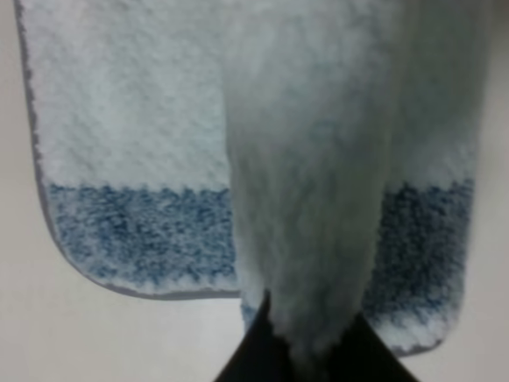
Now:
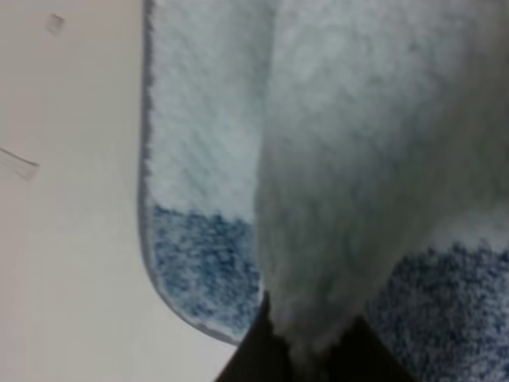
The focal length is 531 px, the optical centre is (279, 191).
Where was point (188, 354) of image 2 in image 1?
[106, 306]
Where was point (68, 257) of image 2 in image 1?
out of view
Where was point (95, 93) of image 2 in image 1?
out of view
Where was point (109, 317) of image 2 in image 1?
[32, 282]
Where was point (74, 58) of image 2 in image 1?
out of view
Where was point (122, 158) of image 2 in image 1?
[19, 137]
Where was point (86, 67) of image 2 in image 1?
out of view
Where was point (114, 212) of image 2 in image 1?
[20, 187]
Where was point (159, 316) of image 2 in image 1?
[75, 276]
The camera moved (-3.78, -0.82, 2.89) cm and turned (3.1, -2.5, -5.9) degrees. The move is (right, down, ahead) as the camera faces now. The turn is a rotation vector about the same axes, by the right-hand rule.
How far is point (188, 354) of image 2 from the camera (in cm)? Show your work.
In image 1: (106, 306)
Lens distortion: small
With the camera's turn undone = (106, 306) rotated by (-3.1, 2.5, 5.9) degrees = (117, 317)
Parallax in x = 117 - 188 = -71 px
Pixels from centre = 117 - 279 = -162 px
Depth = (focal length * move right - pixels from centre * move ahead) / parallax = (531 * (-3.78) - (-162) * 2.89) / (-71) = (-2007.18 - (-468.18)) / (-71) = -1539 / (-71) = 21.7 cm
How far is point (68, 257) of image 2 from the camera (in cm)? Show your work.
In image 1: out of view, so can't triangulate
Depth by eye ~ 22.2 cm
